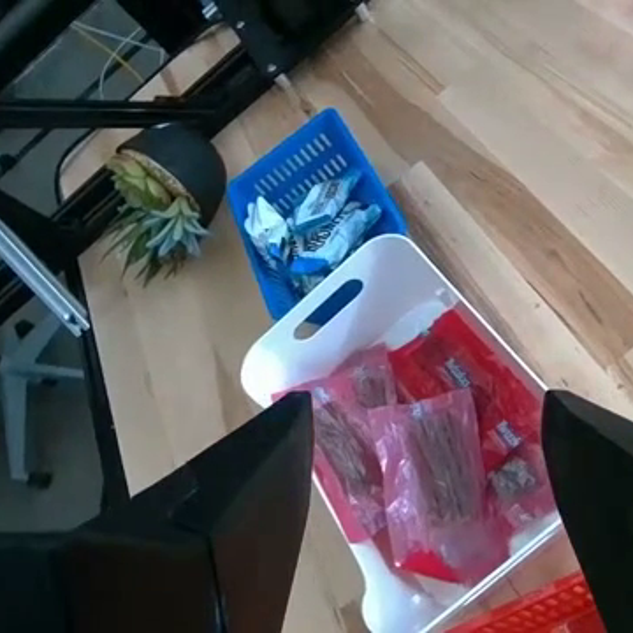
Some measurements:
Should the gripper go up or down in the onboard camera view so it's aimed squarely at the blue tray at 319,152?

Up.

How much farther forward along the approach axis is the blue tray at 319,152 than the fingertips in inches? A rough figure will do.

16 inches.

